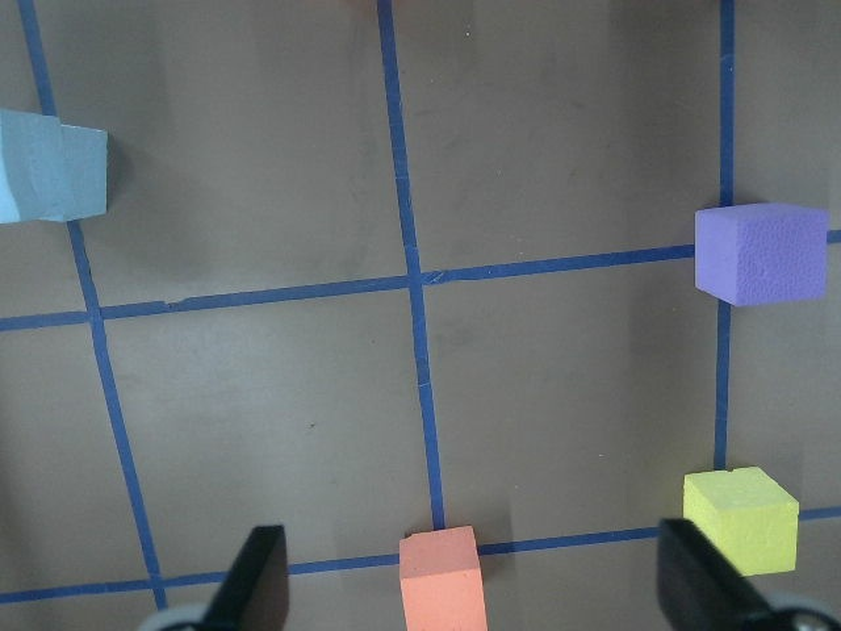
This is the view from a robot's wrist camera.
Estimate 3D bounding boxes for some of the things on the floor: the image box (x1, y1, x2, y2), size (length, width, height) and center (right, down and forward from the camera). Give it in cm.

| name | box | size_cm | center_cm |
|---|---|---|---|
| purple foam cube | [695, 204, 829, 306] | [6.6, 6.3, 6.3] | [23.7, -4.7, 42.9] |

